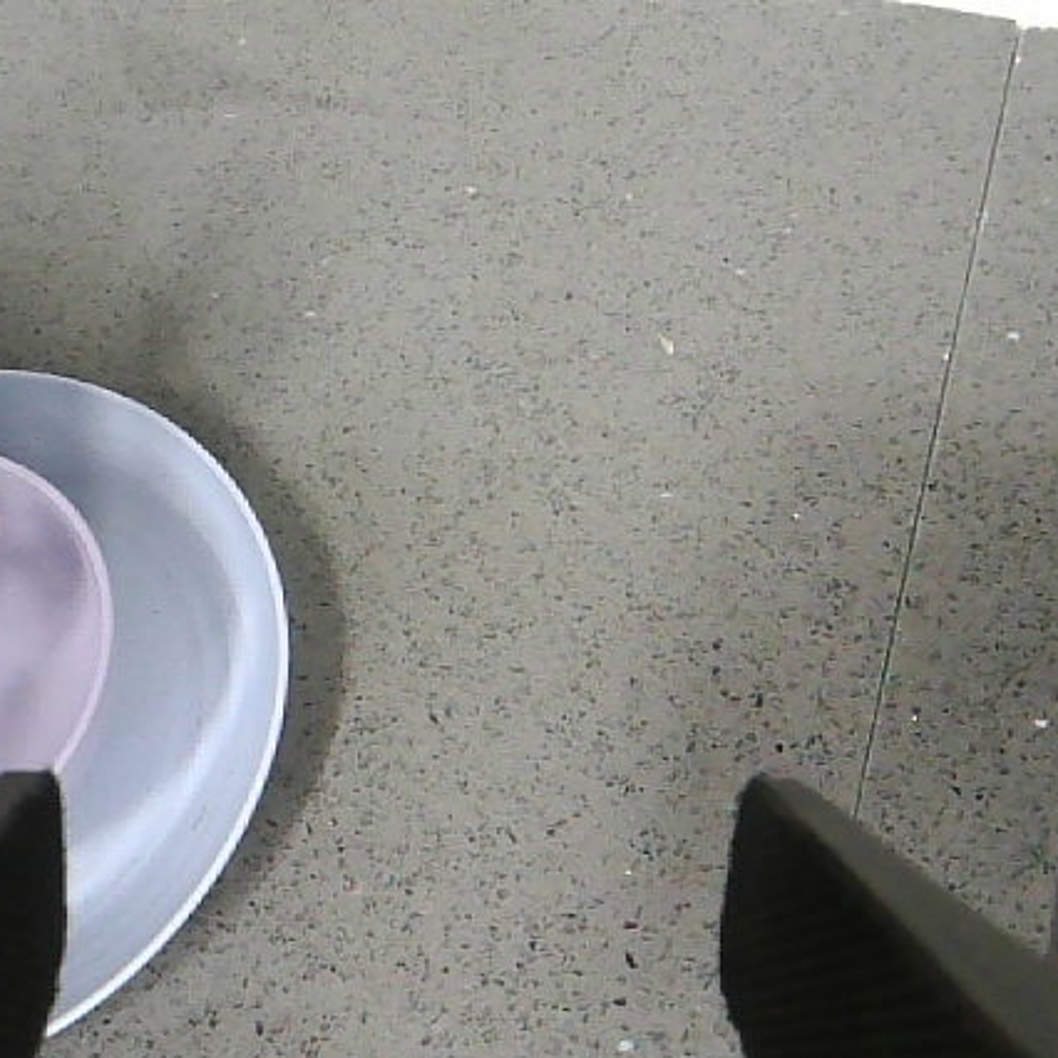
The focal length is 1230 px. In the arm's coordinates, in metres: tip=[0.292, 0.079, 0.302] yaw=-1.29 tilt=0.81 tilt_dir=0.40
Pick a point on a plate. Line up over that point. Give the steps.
Plate: at (165, 781)
Where the gripper would land: (488, 1035)
Gap right in the image: about -0.092 m
Gap up in the image: about 0.067 m
Image right, in the arm's axes = (cos(yaw), sin(yaw)) = (cos(-1.29), sin(-1.29)) = (0.277, -0.961)
Image up, in the arm's axes = (-sin(yaw), cos(yaw)) = (0.961, 0.277)
Move = gap right * image right + gap up * image up = -0.092 * (0.277, -0.961) + 0.067 * (0.961, 0.277) = (0.039, 0.107) m
New position = tip + move = (0.292, 0.079) + (0.039, 0.107) = (0.331, 0.186) m
Distance to move = sqrt(0.039^2 + 0.107^2) = 0.114 m
Lined up before moving (within 0.02 m)? 0.114 >= 0.02, so no
